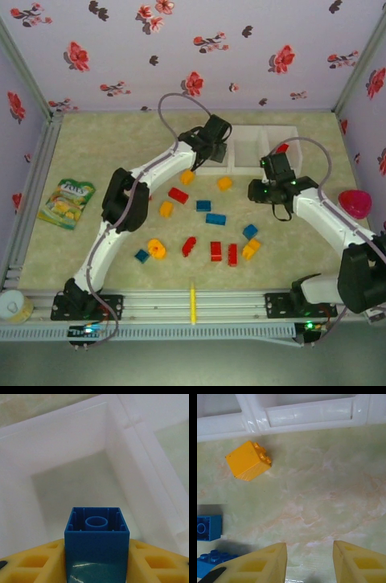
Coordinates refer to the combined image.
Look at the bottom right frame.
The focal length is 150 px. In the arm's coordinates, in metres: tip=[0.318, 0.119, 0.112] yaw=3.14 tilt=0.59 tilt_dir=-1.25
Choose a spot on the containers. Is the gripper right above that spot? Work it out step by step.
Containers: at (305, 413)
Going straight down, the gripper lands at: (325, 527)
Error right in the image: about -0.012 m
Error up in the image: about 0.123 m
Image right, in the arm's axes = (cos(yaw), sin(yaw)) = (cos(3.14), sin(3.14)) = (-1.000, 0.002)
Image up, in the arm's axes = (-sin(yaw), cos(yaw)) = (-0.002, -1.000)
Move = error right * image right + error up * image up = -0.012 * (-1.000, 0.002) + 0.123 * (-0.002, -1.000) = (0.012, -0.123) m
Target = tip + move = (0.318, 0.119) + (0.012, -0.123) = (0.330, -0.004) m
Length of the move = sqrt(0.012^2 + (-0.123)^2) = 0.124 m
Lined up (within 0.02 m)? 0.124 >= 0.02, so no
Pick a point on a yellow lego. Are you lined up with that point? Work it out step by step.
Yellow lego: at (247, 460)
Going straight down, the gripper lands at: (325, 527)
Error right in the image: about -0.086 m
Error up in the image: about 0.082 m
Image right, in the arm's axes = (cos(yaw), sin(yaw)) = (cos(3.14), sin(3.14)) = (-1.000, 0.002)
Image up, in the arm's axes = (-sin(yaw), cos(yaw)) = (-0.002, -1.000)
Move = error right * image right + error up * image up = -0.086 * (-1.000, 0.002) + 0.082 * (-0.002, -1.000) = (0.086, -0.082) m
Target = tip + move = (0.318, 0.119) + (0.086, -0.082) = (0.404, 0.037) m
Length of the move = sqrt(0.086^2 + (-0.082)^2) = 0.119 m
Lined up (within 0.02 m)? 0.119 >= 0.02, so no
